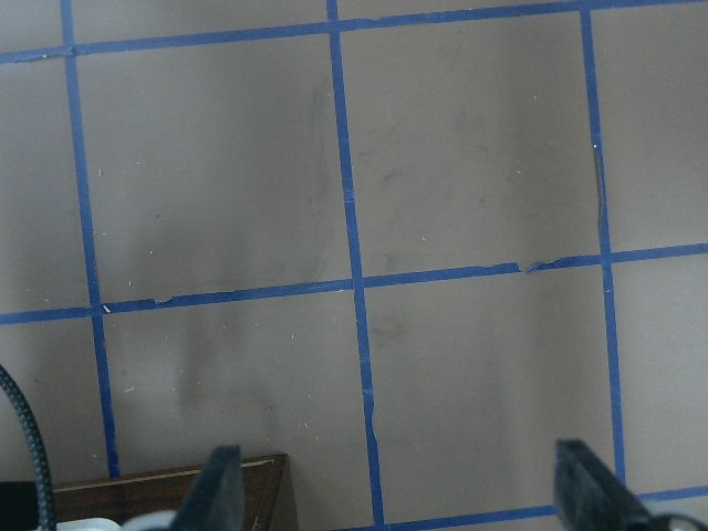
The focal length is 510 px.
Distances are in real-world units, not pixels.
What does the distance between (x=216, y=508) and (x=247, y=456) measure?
15.30 inches

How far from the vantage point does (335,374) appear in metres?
0.482

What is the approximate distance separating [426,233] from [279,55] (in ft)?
0.696

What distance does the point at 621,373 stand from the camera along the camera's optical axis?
49.2cm

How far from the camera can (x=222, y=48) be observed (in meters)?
0.468

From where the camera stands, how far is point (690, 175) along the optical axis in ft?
1.597

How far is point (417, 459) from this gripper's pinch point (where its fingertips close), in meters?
0.353

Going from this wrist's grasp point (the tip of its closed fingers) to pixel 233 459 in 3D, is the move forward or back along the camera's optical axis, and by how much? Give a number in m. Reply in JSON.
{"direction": "back", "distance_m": 0.024}

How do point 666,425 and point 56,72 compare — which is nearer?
point 56,72

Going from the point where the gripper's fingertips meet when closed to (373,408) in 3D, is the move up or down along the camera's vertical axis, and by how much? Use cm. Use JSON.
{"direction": "down", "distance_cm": 7.5}

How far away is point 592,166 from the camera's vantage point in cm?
48.3

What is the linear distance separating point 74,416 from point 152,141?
265 millimetres

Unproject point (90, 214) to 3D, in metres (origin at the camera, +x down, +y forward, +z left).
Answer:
(-0.049, 0.469, 0.242)

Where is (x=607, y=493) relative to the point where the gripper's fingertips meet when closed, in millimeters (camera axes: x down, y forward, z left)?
(-7, -46, -44)

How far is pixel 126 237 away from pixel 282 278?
147mm

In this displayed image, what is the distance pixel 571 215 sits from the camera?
1.589 feet

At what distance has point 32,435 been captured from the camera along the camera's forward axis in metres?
0.339

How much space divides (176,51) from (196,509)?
17.78 inches

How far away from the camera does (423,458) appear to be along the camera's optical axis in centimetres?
48.8

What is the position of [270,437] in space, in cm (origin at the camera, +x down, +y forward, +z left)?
(16.0, 48.2, 8.0)

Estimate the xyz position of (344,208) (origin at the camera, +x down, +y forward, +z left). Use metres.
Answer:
(-0.055, 0.477, 0.010)

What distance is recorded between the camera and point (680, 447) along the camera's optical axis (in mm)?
496

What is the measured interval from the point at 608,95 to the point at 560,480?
443mm
